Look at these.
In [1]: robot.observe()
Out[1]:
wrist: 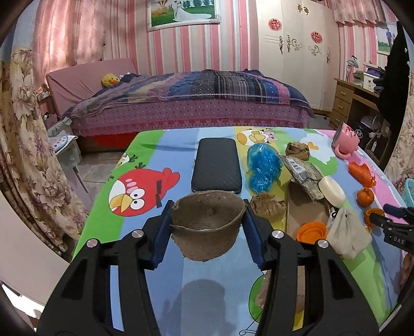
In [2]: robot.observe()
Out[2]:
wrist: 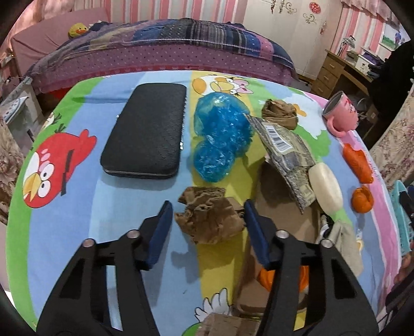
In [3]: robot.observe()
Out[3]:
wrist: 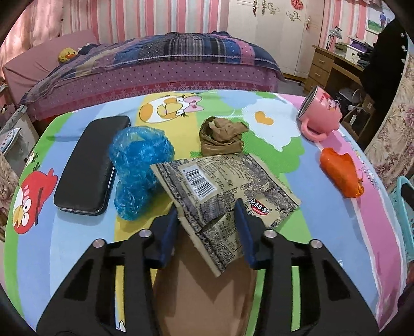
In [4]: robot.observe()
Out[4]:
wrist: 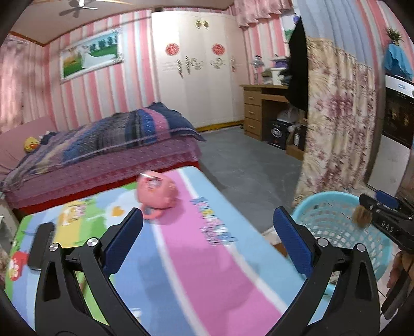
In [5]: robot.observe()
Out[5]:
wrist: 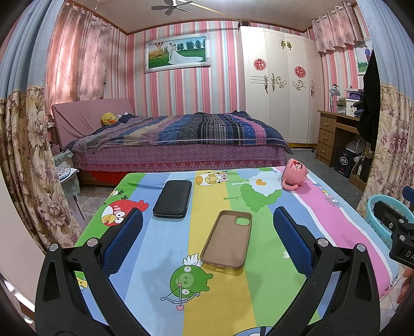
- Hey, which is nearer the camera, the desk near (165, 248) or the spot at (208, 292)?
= spot at (208, 292)
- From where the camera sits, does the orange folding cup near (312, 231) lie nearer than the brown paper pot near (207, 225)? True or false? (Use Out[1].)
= false
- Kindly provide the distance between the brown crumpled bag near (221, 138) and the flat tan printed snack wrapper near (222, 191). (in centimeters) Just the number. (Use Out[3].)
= 6.3
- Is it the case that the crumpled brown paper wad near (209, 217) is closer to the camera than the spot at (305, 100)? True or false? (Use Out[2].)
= true
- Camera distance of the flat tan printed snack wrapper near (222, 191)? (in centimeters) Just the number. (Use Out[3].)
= 12.5
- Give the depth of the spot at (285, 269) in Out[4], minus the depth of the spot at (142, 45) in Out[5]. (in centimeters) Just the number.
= -228.2
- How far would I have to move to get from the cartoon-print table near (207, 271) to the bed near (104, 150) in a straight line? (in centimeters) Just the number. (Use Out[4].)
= 99.7
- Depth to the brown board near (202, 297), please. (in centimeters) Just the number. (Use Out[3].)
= 9.2
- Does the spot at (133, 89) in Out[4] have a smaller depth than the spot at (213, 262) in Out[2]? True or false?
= false
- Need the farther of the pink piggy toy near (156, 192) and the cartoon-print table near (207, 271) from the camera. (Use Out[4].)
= pink piggy toy
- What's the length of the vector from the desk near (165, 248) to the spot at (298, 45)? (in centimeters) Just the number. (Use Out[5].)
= 328.7
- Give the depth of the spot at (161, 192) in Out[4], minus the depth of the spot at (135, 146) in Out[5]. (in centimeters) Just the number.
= -90.4
